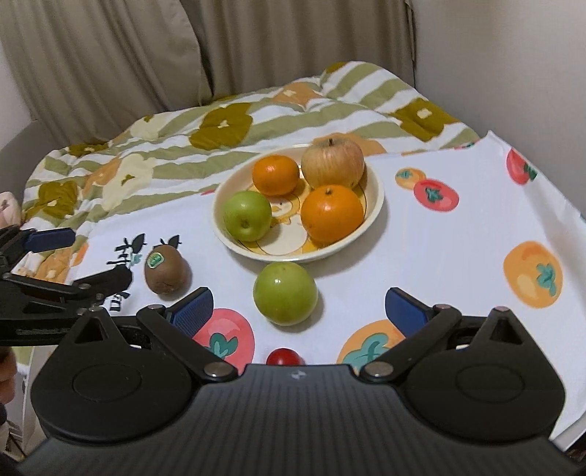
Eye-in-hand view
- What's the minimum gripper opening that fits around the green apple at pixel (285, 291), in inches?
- around 2.1 in
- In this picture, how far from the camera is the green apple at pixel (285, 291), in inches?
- around 8.2 in
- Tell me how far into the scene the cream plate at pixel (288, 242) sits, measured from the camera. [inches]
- around 11.5 in
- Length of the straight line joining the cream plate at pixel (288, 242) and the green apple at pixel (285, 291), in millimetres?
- around 91 mm
